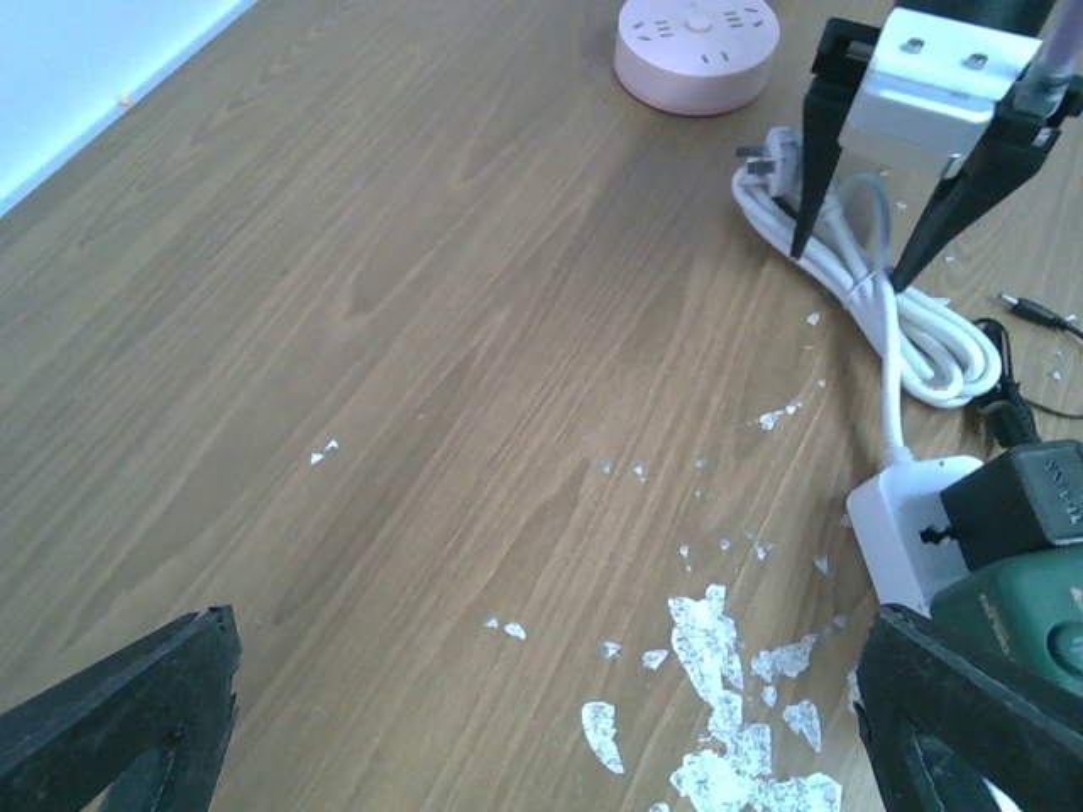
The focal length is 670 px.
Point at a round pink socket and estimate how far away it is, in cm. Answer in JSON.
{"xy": [696, 48], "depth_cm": 40.1}
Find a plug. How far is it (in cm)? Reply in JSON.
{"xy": [1029, 594], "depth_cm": 18.5}
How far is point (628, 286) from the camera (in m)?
0.357
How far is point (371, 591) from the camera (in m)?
0.286
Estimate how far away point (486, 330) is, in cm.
34.5
